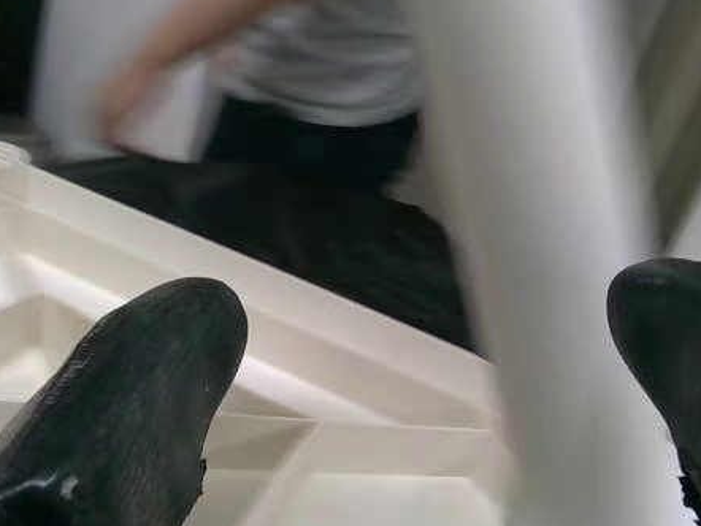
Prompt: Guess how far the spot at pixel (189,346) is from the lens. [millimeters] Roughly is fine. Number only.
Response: 82

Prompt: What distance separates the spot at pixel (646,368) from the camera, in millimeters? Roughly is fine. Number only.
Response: 91

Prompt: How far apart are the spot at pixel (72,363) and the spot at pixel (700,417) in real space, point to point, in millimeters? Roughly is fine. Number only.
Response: 75

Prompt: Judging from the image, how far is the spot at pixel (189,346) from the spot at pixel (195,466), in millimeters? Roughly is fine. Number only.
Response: 18

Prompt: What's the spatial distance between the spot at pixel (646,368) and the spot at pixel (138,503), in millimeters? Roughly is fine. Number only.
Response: 69

